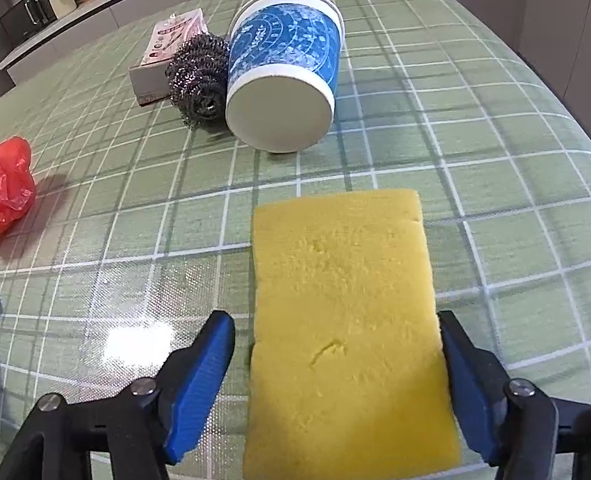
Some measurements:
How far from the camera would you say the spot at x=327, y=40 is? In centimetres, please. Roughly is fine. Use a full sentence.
The depth of the spot at x=327, y=40 is 16 centimeters.
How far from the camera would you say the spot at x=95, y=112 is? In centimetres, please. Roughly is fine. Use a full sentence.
The depth of the spot at x=95, y=112 is 27 centimeters.
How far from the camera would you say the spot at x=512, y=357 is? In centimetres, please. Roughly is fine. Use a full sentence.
The depth of the spot at x=512, y=357 is 10 centimeters.
